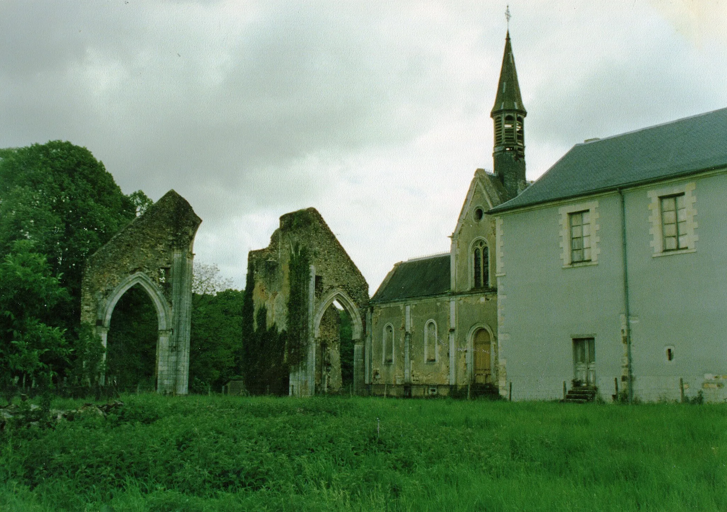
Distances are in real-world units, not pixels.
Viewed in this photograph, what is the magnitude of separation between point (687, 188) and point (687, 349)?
16.3 ft

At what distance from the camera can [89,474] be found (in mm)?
7883

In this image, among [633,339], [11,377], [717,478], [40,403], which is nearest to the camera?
[717,478]

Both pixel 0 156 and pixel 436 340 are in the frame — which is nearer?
pixel 0 156

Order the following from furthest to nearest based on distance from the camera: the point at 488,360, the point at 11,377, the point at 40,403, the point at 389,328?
1. the point at 389,328
2. the point at 488,360
3. the point at 11,377
4. the point at 40,403

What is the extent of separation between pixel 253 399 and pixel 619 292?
1231 centimetres

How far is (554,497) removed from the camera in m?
7.13

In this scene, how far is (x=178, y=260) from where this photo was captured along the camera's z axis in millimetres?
27672

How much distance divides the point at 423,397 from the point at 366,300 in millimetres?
5724

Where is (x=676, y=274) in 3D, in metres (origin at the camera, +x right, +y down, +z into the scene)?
(9.72, 0.59, 21.14)

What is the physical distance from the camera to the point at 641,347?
851 inches

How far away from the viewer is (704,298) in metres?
20.5

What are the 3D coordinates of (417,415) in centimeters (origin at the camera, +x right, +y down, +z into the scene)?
(124, 363, 1546)

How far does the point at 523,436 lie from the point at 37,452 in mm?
7256

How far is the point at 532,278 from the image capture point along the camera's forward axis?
81.6ft

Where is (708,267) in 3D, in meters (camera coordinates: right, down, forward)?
(10.39, 0.35, 20.50)

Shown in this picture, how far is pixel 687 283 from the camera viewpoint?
2089 centimetres

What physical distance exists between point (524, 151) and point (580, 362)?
15367 mm

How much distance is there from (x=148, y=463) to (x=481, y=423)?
7372mm

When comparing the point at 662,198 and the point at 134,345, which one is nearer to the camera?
the point at 662,198

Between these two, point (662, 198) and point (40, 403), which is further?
point (662, 198)

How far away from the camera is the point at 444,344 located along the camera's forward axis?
111 feet

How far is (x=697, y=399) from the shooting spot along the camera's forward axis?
63.7ft
